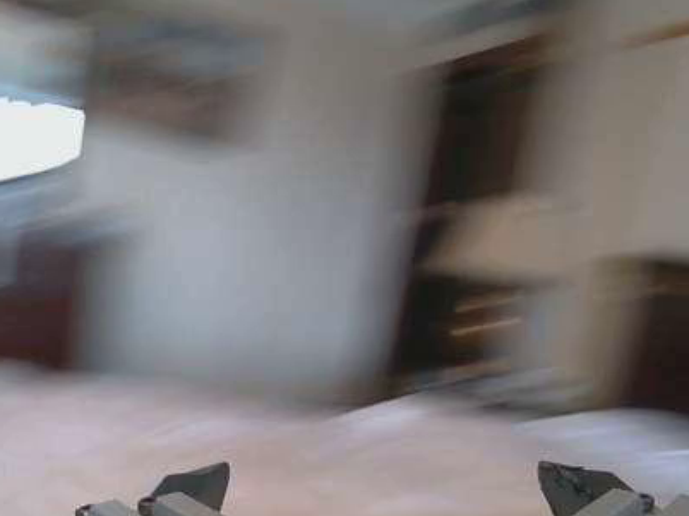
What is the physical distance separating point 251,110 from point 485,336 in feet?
5.66

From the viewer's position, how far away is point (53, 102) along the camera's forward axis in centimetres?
313.0

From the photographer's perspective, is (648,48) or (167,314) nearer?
(648,48)

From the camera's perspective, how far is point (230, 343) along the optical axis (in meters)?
3.60

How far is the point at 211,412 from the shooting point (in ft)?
4.69

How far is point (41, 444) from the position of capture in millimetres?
1059

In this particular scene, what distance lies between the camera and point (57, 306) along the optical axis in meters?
2.79

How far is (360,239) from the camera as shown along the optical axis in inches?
152.57

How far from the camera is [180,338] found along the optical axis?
3.48 m

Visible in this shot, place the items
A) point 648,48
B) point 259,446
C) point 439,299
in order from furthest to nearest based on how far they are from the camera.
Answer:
point 439,299, point 648,48, point 259,446

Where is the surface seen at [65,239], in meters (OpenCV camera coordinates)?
(-1.137, -0.073, 2.781)

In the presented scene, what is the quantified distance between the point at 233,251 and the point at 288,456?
7.850 feet

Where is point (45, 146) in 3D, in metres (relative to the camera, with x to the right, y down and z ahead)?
(-1.358, -0.501, 3.125)

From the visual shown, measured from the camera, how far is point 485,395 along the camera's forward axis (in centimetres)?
235.3

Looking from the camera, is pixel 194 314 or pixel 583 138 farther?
pixel 194 314

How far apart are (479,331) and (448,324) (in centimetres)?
123.5

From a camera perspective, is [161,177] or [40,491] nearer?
[40,491]

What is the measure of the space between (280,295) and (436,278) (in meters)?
0.90

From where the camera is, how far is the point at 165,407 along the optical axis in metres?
1.40

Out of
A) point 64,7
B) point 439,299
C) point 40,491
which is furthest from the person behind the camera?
point 439,299

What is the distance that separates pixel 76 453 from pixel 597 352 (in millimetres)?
1954

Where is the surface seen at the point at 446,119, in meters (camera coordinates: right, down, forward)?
(0.570, -0.765, 3.845)

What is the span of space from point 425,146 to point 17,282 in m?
2.25
